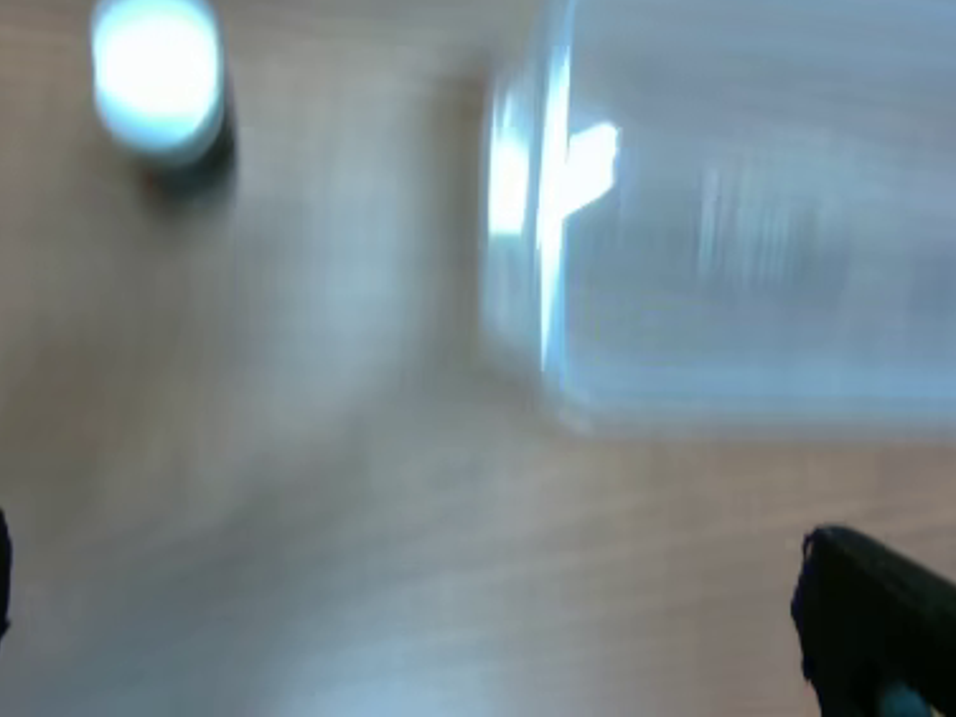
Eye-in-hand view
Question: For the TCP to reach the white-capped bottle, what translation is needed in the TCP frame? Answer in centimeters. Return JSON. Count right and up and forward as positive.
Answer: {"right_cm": -5.4, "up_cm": 3.2, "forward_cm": 11.6}

